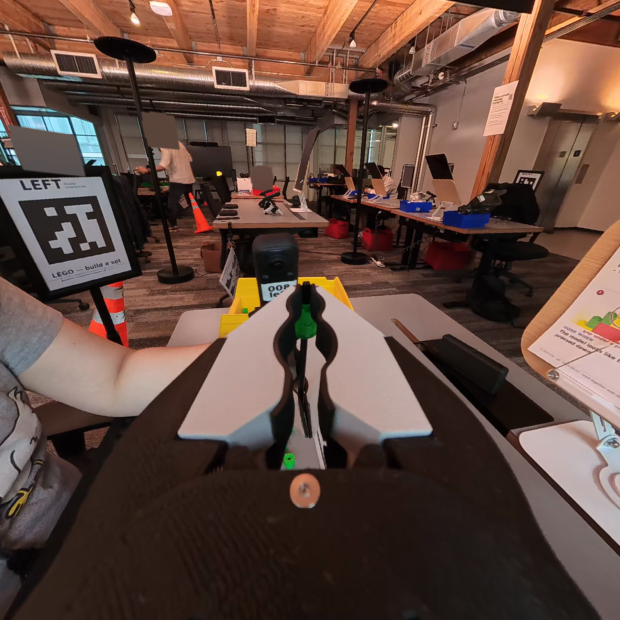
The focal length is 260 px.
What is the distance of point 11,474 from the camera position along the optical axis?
29.0 centimetres

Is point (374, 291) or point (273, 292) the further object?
point (374, 291)

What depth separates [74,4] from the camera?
360.9 cm

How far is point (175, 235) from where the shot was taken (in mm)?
4951

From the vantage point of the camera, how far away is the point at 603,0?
11.250 ft

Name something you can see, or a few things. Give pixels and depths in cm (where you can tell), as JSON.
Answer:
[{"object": "rod", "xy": [302, 386], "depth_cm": 20.8}, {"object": "green cylinder", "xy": [304, 324]}, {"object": "instruction board", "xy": [587, 322], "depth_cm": 32.4}]

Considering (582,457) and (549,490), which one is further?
(582,457)

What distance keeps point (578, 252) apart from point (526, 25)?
11.216 ft

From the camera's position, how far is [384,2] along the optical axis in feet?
13.241

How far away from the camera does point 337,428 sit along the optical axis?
0.071 metres

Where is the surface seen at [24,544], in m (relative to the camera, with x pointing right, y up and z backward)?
(-0.316, -0.259, -0.287)

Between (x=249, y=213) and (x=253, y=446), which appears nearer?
(x=253, y=446)

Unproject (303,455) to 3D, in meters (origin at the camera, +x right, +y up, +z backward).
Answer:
(-0.009, -0.210, -0.376)

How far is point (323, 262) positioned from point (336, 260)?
22.1 centimetres

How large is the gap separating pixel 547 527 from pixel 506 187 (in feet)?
10.725

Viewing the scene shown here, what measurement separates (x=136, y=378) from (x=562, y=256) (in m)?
5.472

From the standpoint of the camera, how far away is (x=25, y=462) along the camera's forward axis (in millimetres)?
307

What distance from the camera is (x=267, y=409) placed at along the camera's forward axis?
2.74 inches
